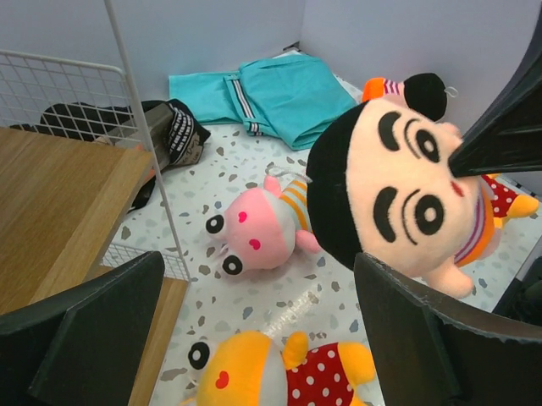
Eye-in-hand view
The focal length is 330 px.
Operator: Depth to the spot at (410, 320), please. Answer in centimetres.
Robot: About 9 cm.
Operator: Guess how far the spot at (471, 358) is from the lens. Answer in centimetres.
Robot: Roughly 6 cm.
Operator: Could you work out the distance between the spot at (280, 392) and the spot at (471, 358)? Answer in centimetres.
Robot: 30 cm
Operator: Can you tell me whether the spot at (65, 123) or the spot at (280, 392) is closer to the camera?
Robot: The spot at (280, 392) sits closer.
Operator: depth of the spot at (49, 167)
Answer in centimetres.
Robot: About 24 cm.
